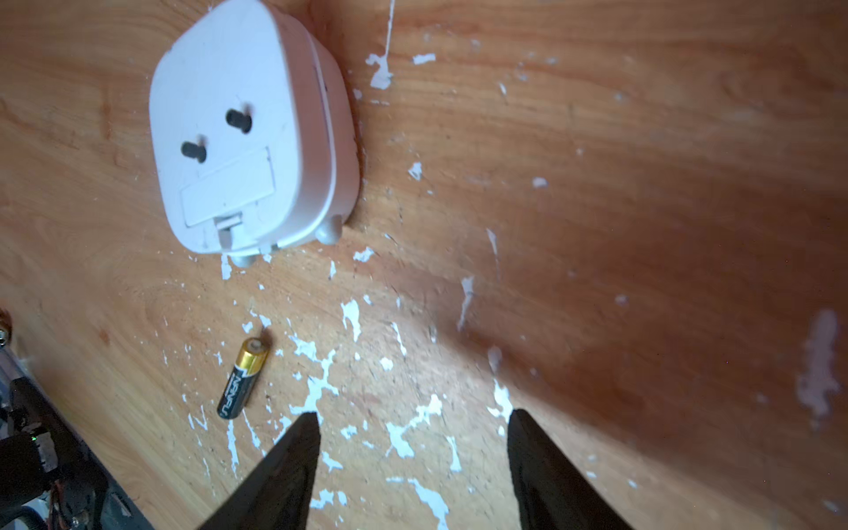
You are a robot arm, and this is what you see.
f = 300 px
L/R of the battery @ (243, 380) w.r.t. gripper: left
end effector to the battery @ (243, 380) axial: 6.0 cm
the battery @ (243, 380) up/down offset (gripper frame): down: 4.6 cm
